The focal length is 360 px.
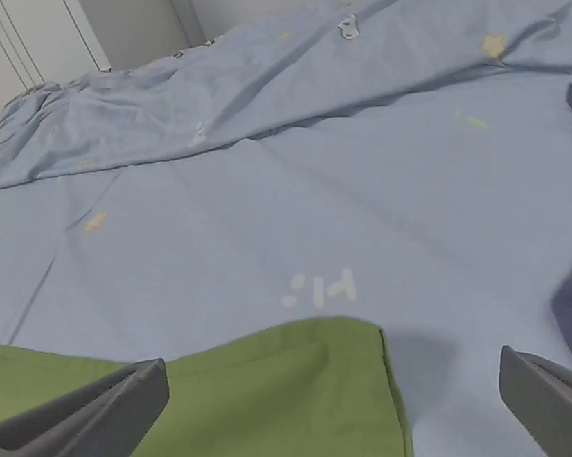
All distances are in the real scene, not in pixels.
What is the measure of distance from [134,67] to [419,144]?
113.9 cm

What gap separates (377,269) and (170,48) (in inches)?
54.96

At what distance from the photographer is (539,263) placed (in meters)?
0.195

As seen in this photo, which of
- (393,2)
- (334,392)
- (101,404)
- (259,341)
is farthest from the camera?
(393,2)

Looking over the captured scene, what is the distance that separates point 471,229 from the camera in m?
0.232

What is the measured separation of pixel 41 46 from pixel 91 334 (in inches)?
47.69

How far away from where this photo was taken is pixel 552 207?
0.713 feet

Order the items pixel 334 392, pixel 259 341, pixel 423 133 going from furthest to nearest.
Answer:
1. pixel 423 133
2. pixel 259 341
3. pixel 334 392

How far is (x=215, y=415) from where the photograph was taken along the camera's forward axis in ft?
0.613

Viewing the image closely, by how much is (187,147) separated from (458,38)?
36.7 cm

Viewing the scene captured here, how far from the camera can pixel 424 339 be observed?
0.194 meters

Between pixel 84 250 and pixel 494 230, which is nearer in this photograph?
pixel 494 230

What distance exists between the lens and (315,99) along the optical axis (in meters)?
0.399

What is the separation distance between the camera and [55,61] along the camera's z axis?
41.26 inches

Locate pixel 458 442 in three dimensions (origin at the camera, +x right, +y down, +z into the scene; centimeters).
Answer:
(8.1, 10.7, 15.1)

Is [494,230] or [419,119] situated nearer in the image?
[494,230]

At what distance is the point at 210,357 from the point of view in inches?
8.65

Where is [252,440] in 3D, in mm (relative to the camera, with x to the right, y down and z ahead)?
(-20, 114, 181)

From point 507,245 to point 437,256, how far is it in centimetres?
4.8

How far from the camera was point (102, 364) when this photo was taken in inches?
9.88

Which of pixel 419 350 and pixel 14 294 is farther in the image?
pixel 14 294

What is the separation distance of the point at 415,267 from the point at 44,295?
14.12 inches

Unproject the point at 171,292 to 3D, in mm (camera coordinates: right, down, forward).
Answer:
(-93, 53, 288)
